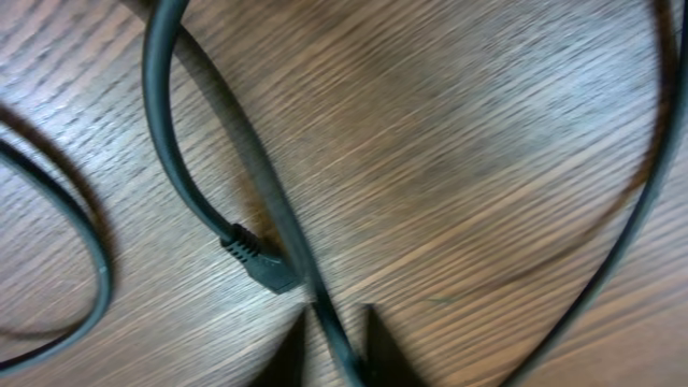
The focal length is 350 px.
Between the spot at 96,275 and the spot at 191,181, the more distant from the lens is the spot at 96,275.
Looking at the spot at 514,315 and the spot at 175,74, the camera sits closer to the spot at 175,74.
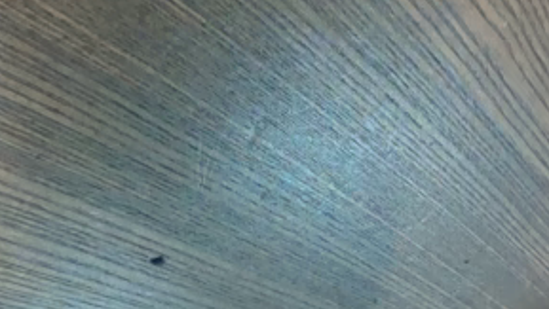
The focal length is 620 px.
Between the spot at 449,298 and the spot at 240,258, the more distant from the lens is the spot at 449,298.
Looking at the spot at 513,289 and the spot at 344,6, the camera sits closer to the spot at 344,6.
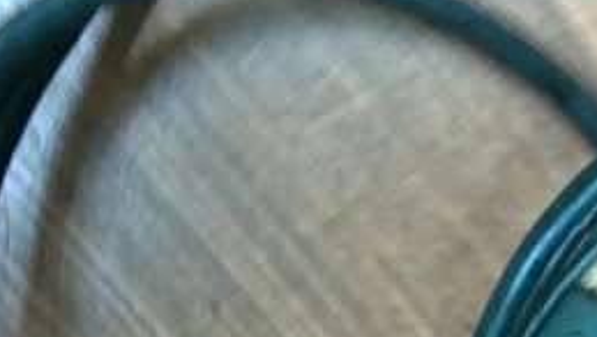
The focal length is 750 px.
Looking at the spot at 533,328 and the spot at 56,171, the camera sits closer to the spot at 533,328.
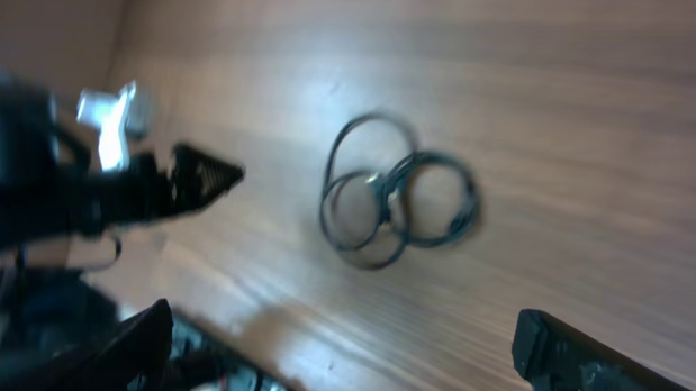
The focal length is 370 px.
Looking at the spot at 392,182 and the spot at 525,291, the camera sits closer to the spot at 525,291.
